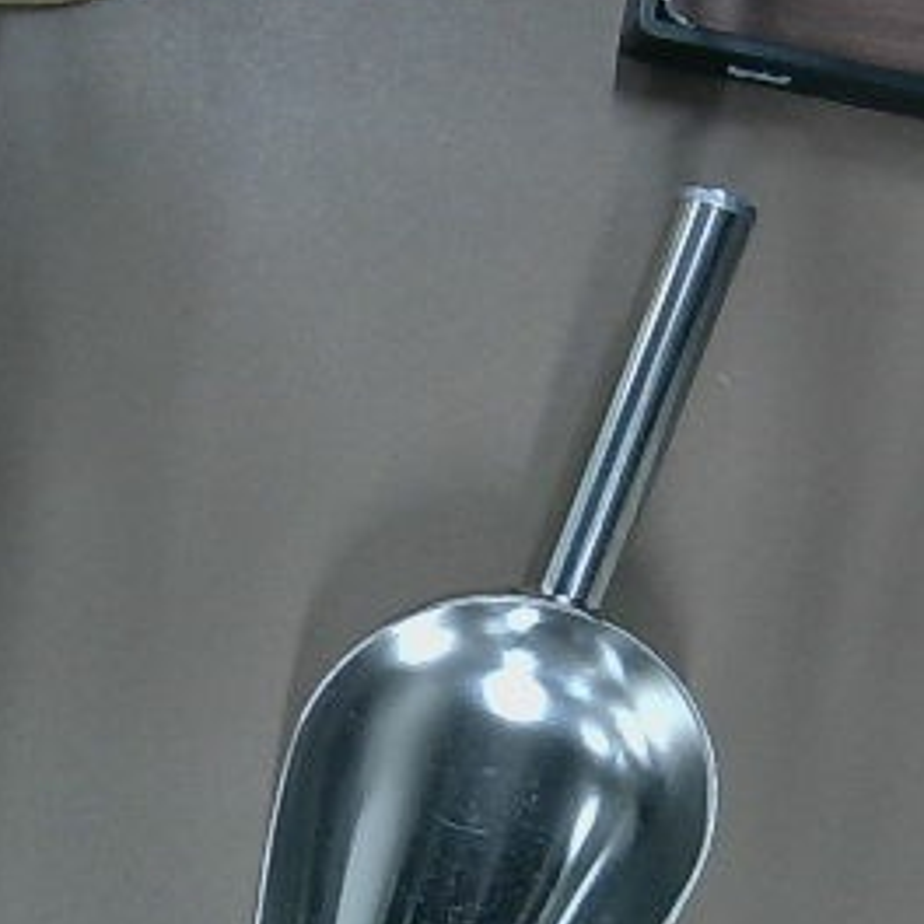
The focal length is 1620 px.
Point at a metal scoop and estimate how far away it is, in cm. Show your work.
Pixel: (495, 792)
Edges: (423, 610), (713, 779)
Apparent size = √((713 − 423)² + (779 − 610)²) = 336 px
True size ≈ 7.5 cm
Distance from the camera = focal length × true size ÷ apparent size = 1620 × 7.5 ÷ 336 = 36.2 cm
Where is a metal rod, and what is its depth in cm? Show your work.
Pixel: (705, 239)
Edges: (569, 601), (723, 191)
Apparent size = √((723 − 569)² + (601 − 191)²) = 438 px
True size ≈ 9.2 cm
Distance from the camera = focal length × true size ÷ apparent size = 1620 × 9.2 ÷ 438 = 34.0 cm
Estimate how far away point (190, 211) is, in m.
0.396
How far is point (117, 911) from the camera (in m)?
0.400
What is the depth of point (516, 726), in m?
0.370
